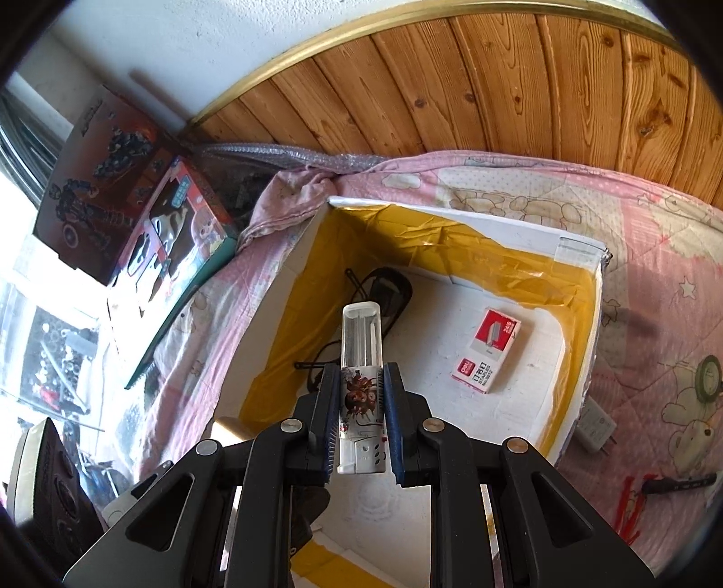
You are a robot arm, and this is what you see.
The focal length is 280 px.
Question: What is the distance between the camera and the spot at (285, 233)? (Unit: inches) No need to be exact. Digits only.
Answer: 17

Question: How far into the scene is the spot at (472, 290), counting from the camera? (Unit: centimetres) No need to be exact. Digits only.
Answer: 26

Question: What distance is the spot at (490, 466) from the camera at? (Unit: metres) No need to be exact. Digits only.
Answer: 0.06

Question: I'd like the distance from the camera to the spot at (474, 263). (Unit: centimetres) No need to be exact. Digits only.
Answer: 22

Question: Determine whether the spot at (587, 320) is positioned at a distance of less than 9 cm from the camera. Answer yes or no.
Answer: no

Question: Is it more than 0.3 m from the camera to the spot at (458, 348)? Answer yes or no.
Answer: no

